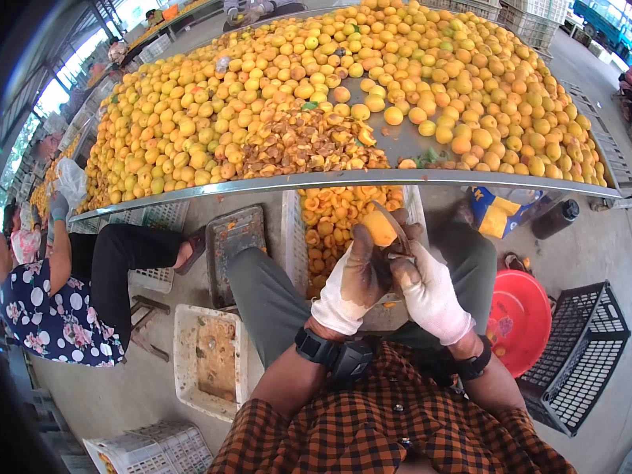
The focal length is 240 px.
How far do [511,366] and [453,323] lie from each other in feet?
2.39

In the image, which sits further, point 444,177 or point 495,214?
point 495,214

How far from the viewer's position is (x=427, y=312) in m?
0.23

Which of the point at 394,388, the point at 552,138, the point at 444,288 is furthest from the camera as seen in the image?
the point at 552,138

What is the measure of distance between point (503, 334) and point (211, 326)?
3.831 ft

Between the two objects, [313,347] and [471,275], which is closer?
[313,347]

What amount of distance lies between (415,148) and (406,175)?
0.13 m

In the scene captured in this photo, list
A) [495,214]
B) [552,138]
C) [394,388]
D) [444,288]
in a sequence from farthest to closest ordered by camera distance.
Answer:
[495,214] > [552,138] > [394,388] > [444,288]

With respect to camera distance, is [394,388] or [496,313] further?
[496,313]

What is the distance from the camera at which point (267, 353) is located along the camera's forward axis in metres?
0.42

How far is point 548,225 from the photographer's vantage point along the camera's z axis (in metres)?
0.71

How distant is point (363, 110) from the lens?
1.687 ft

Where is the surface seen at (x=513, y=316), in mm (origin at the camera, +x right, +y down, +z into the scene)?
(744, 315, 664)

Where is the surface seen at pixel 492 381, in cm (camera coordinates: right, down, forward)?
(21.7, 19.0, 20.6)

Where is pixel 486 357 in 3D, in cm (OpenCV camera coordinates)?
(20.8, 15.5, 22.1)

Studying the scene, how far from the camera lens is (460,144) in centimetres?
43.5

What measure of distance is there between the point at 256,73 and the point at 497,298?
112.5cm

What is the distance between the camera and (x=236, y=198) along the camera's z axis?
1.04 metres

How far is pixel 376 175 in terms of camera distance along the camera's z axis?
0.42 meters

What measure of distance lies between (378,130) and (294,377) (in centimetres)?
53.4

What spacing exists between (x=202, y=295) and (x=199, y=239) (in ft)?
0.78

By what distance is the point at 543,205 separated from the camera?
0.61 m

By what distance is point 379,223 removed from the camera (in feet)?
0.80
